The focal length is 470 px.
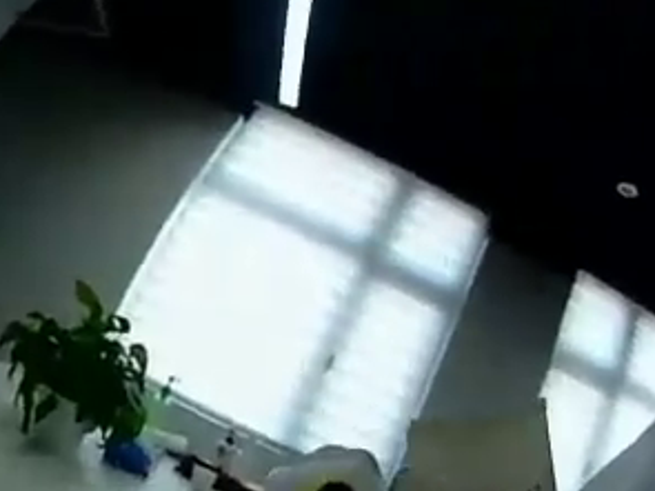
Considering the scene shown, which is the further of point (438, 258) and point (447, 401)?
point (438, 258)

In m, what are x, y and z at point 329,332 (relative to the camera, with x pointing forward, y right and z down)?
(2.617, 0.009, 0.478)

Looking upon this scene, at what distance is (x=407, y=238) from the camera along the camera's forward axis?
2.89 meters

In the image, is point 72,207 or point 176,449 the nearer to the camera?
point 176,449

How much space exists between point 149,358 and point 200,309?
39.4cm

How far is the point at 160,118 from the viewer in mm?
2938

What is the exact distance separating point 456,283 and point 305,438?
4.246 ft

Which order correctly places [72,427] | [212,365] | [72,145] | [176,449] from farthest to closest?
[72,145] > [212,365] > [176,449] > [72,427]

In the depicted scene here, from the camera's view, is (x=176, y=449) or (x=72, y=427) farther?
(x=176, y=449)

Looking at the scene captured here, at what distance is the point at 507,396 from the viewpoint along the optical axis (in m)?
2.53

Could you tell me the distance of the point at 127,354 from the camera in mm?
991

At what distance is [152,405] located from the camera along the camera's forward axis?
1.51m

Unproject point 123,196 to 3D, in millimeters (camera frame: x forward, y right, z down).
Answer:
(2700, -1261, -339)

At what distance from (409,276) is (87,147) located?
2.27 meters

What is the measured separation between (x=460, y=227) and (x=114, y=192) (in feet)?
7.23

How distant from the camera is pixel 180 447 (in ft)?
5.06

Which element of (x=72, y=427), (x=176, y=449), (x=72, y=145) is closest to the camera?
(x=72, y=427)

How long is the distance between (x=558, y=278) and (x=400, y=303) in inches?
43.40

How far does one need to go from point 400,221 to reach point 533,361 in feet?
3.95

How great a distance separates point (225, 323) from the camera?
2.56 m

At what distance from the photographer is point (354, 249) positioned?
2804 millimetres

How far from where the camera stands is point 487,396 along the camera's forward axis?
2519 mm

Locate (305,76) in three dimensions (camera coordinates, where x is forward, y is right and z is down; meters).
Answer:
(2.620, -0.171, -0.970)
